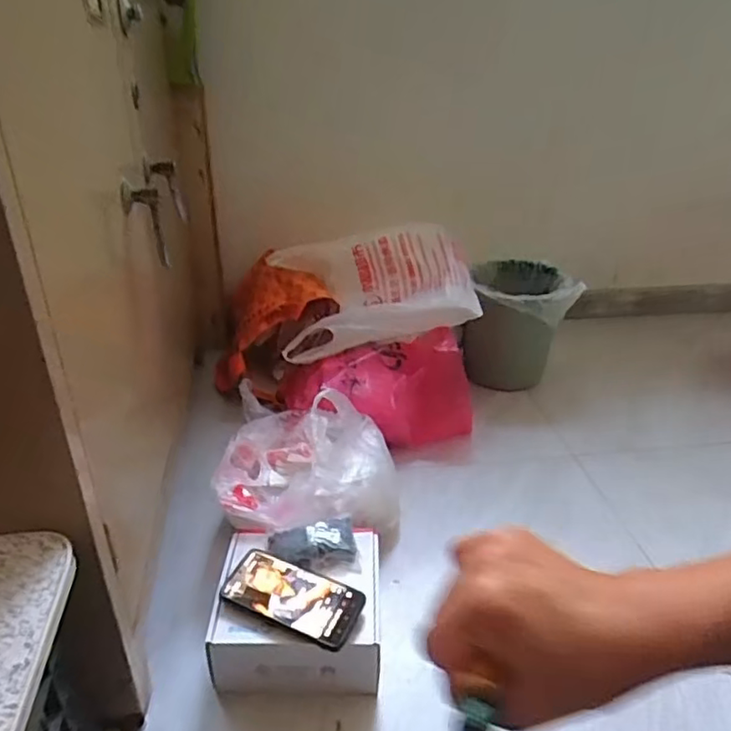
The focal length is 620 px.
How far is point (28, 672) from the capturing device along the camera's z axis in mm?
430

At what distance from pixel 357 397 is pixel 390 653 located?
1.515 feet

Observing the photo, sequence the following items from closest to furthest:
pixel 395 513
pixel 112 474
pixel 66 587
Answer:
pixel 66 587 → pixel 395 513 → pixel 112 474

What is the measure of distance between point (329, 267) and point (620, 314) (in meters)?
0.949

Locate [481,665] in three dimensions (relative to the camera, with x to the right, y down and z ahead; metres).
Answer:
(0.054, 0.140, 0.287)

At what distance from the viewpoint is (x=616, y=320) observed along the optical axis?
1.768 meters

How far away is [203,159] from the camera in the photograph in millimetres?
1334

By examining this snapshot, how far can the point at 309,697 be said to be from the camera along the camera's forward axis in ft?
2.438

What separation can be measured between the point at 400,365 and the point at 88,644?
2.344ft

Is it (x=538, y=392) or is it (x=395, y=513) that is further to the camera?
(x=538, y=392)

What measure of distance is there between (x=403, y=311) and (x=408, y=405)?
0.185 metres

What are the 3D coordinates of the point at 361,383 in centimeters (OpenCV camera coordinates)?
(-0.7, 3.3, 112.9)

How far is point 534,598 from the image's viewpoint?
0.974ft

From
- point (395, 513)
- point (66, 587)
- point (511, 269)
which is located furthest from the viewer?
point (511, 269)

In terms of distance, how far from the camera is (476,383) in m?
1.352

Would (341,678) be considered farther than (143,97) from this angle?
No

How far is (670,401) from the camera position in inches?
55.02

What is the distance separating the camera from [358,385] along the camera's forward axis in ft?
3.701

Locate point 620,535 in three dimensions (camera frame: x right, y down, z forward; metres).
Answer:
(0.438, 0.293, 1.064)

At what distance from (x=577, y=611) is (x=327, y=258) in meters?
1.081

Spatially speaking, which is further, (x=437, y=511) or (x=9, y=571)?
(x=437, y=511)

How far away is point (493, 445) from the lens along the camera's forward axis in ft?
3.900

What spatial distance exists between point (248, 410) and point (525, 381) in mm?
616
